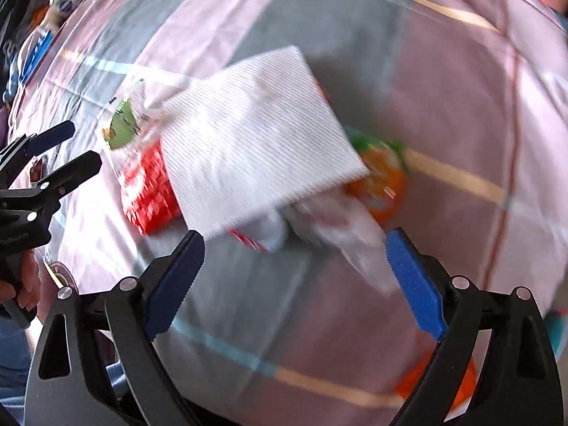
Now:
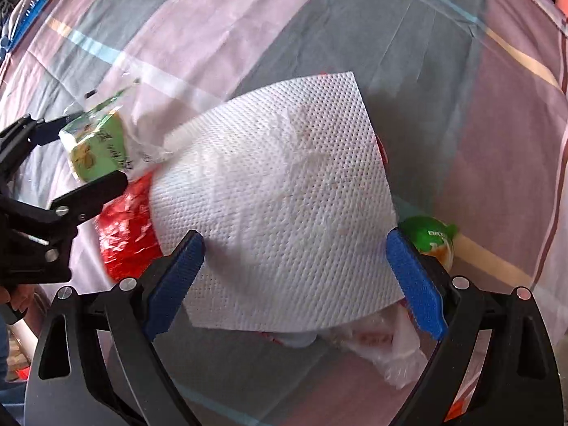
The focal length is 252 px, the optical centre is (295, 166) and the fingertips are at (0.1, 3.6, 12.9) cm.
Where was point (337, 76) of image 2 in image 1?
[285, 50]
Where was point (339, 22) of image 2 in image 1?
[290, 17]
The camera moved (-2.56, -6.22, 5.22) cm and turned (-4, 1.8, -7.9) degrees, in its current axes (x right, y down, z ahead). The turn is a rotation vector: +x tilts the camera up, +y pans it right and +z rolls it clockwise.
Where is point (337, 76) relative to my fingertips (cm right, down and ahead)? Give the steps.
Match in image 1: (285, 50)
Lens distortion: too large to triangulate
Depth by eye ≈ 14.8 cm
Right of the camera ≈ 2.6 cm
Down from the camera ≈ -5.5 cm
From the fingertips = (right, down, depth) - fingertips = (2.6, -5.5, 14.8) - (0.1, 3.6, 12.9) = (2.5, -9.1, 1.9) cm
Would closing now pinch that exact spot? no
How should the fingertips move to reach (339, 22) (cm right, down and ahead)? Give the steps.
Match in image 1: (290, 17)
Lens distortion: too large to triangulate
Depth by eye ≈ 17.3 cm
Right of the camera ≈ 3.5 cm
Down from the camera ≈ -11.3 cm
From the fingertips = (right, down, depth) - fingertips = (3.5, -11.3, 17.3) - (0.1, 3.6, 12.9) = (3.4, -14.9, 4.4) cm
Would closing now pinch that exact spot? no
